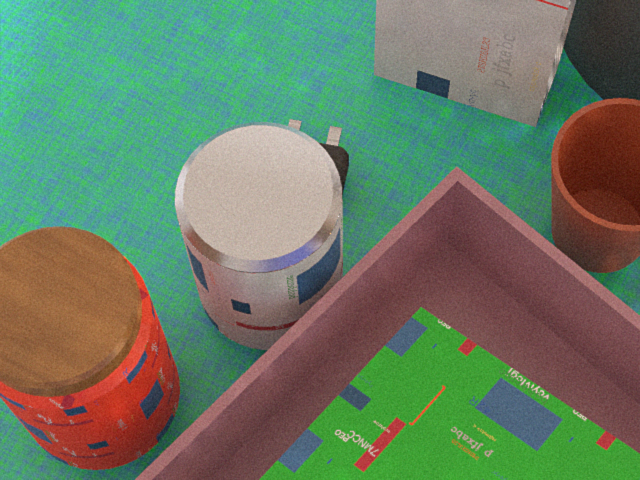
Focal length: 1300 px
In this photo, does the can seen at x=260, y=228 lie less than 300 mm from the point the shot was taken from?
no

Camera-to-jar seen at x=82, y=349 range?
526 mm

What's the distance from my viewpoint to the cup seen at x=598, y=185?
685 mm

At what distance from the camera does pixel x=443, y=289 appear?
668 mm

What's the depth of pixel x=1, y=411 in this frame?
649 mm

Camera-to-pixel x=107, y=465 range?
624 mm

